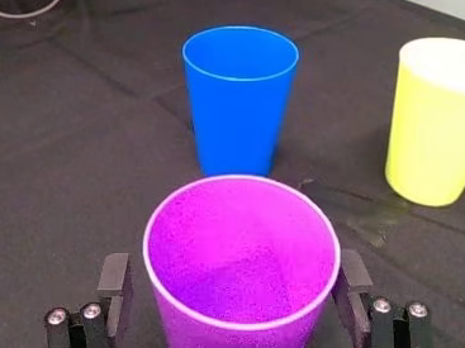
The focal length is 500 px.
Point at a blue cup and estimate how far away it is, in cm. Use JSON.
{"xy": [238, 66], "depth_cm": 31.1}
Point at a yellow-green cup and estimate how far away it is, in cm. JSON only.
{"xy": [458, 89], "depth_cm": 23.7}
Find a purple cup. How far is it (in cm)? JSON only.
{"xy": [241, 249], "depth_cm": 19.0}
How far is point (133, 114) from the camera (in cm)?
36.7
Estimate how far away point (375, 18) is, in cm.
51.0
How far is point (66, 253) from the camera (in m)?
0.26
